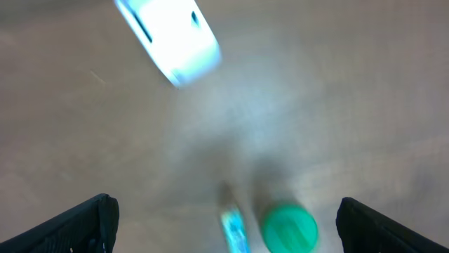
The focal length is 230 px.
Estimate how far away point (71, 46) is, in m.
0.40
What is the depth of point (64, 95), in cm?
38.8
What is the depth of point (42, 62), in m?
0.40
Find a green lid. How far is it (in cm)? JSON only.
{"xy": [289, 224], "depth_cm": 27.4}
